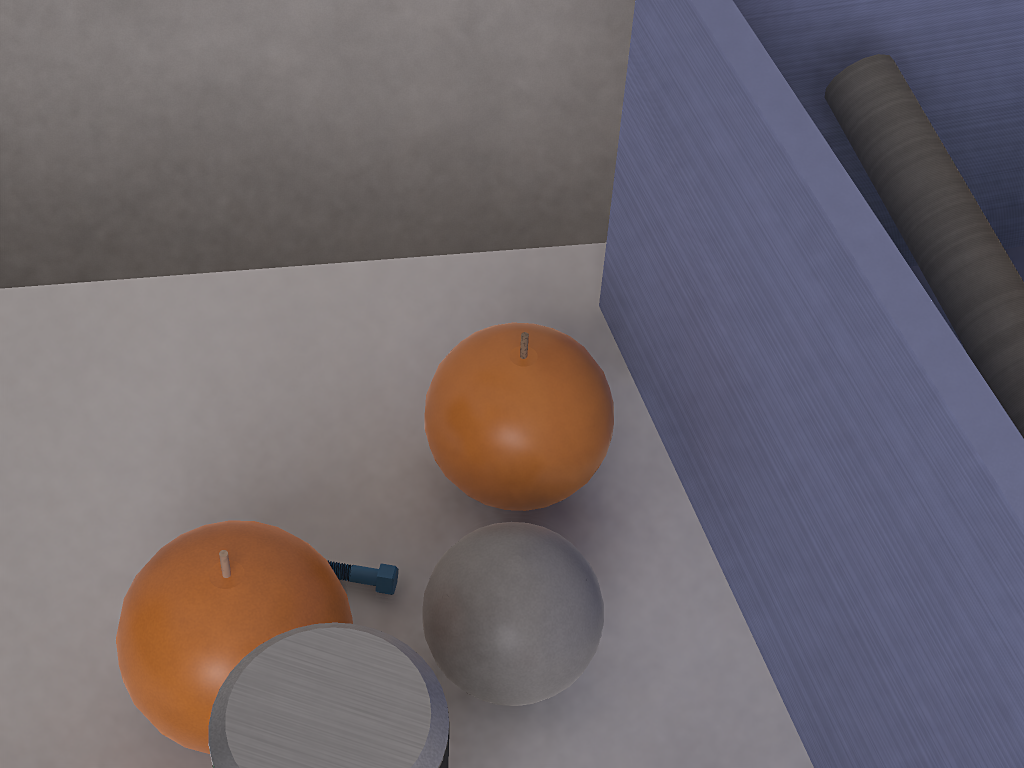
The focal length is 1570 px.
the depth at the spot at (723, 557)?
The camera is separated from the spot at (723, 557) by 537 mm.

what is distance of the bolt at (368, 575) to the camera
Along the camera's viewing axis, the bolt at (368, 575) is 524 mm out.

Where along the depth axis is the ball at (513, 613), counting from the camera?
The depth of the ball at (513, 613) is 464 mm.

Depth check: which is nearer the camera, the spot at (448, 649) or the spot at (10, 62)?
The nearer to the camera, of the spot at (448, 649) and the spot at (10, 62), is the spot at (448, 649).

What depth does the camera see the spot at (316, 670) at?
By my estimate, the spot at (316, 670) is 353 mm from the camera.

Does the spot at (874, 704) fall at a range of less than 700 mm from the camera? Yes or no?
Yes

